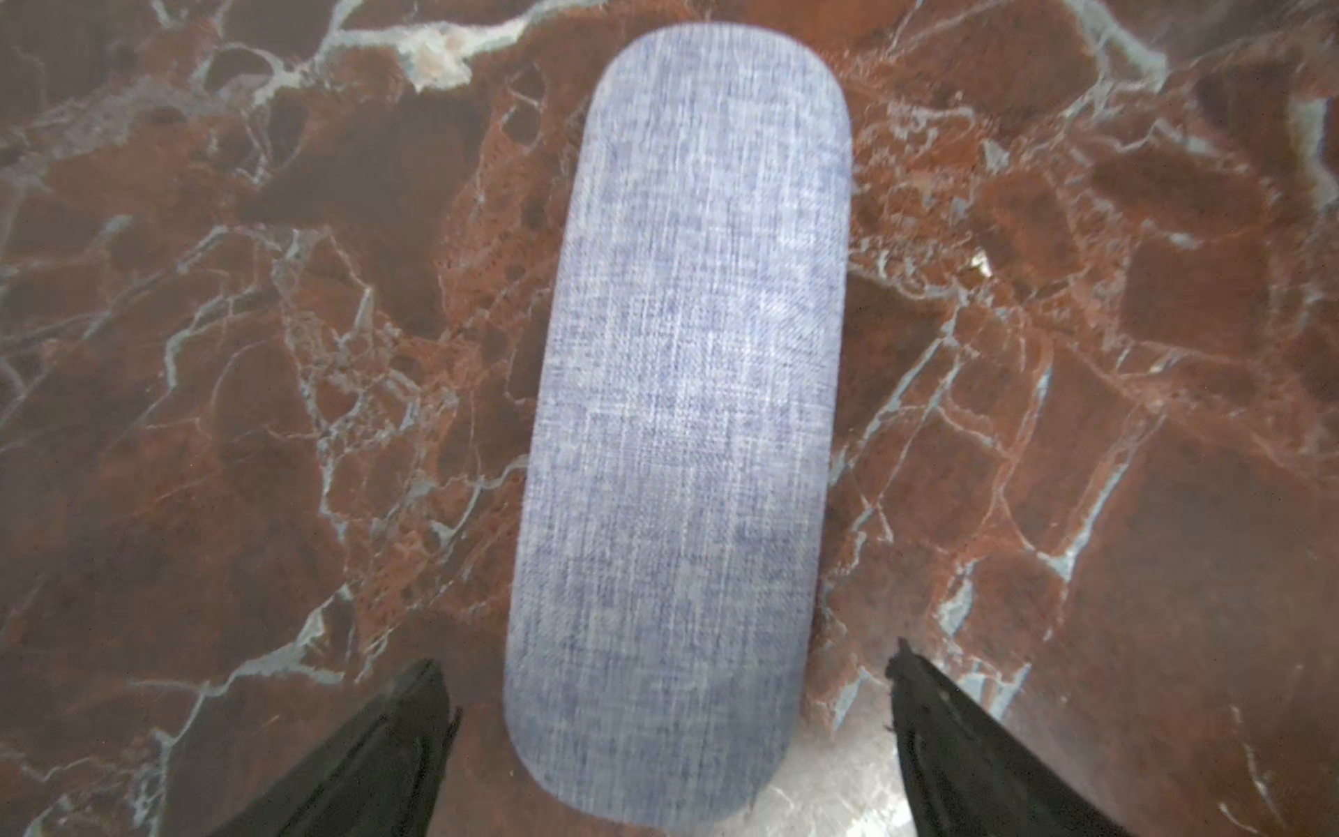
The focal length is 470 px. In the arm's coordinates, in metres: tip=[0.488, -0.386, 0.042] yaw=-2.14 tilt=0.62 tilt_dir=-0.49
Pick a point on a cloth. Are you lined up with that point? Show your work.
Cloth: pixel (676, 480)
Where the gripper would land if it went straight down: (668, 682)
Error right in the picture ≈ 0.002 m
Error up in the picture ≈ 0.038 m
Picture right, in the arm's axes = (cos(yaw), sin(yaw)) = (cos(-2.14), sin(-2.14)) = (-0.539, -0.842)
Picture up, in the arm's axes = (-sin(yaw), cos(yaw)) = (0.842, -0.539)
Move = error right × picture right + error up × picture up = 0.002 × (-0.539, -0.842) + 0.038 × (0.842, -0.539) = (0.031, -0.022) m
Goal = tip + move = (0.488, -0.386) + (0.031, -0.022) = (0.519, -0.408) m
Distance to move = √(0.031² + (-0.022)²) = 0.038 m
Lined up (within 0.02 m)? 0.038 ≥ 0.02, so no
